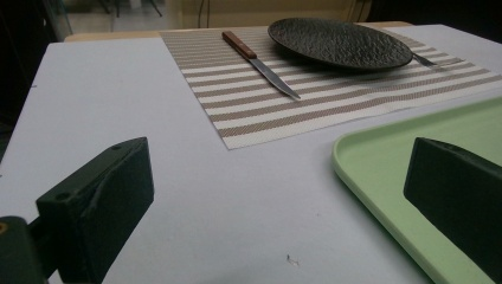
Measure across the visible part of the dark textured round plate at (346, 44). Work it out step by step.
Real span ≈ 20.1 cm
Edge pixels: (269, 27), (410, 60)
Apparent span = √((410 − 269)² + (60 − 27)²) = 145 px
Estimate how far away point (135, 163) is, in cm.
7.7
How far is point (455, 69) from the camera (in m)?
0.396
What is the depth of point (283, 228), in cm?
15.5
